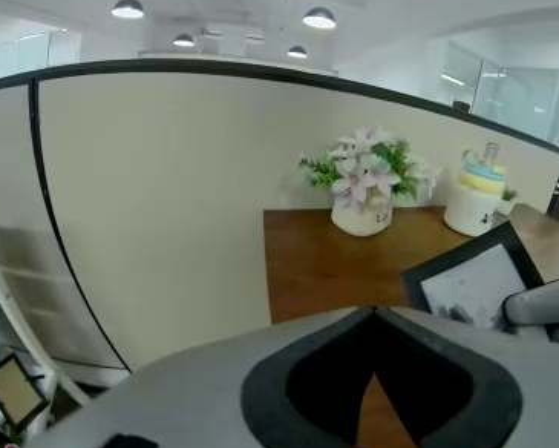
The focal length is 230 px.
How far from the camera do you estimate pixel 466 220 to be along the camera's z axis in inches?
15.14

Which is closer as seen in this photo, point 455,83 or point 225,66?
point 225,66

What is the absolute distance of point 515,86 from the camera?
78.49 inches

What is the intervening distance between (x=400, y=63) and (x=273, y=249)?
3847 millimetres

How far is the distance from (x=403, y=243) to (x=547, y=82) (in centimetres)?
425.7

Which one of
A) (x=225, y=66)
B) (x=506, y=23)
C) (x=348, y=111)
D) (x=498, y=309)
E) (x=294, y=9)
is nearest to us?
(x=498, y=309)

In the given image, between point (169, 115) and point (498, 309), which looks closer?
point (498, 309)

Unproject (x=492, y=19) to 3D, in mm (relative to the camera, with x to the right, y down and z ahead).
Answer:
(1925, -2093, 1079)

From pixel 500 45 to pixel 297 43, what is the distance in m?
4.240

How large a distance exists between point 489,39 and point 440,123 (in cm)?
400.2

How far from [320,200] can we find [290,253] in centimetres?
17.6

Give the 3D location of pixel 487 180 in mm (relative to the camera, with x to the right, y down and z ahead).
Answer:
(411, -82, 329)

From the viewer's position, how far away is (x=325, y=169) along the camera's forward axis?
370 mm

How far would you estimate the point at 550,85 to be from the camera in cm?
140.2

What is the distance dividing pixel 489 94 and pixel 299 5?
416.9cm

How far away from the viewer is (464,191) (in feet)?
1.232

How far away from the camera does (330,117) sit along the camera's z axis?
0.416 meters

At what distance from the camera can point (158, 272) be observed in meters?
0.556

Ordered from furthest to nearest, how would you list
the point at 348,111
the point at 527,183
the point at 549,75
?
the point at 549,75, the point at 527,183, the point at 348,111

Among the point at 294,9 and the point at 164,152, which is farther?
the point at 294,9

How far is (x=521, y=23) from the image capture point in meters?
0.865

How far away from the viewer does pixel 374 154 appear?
36.0 centimetres

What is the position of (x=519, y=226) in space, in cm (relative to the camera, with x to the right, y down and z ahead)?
(66.3, 3.0, 41.9)
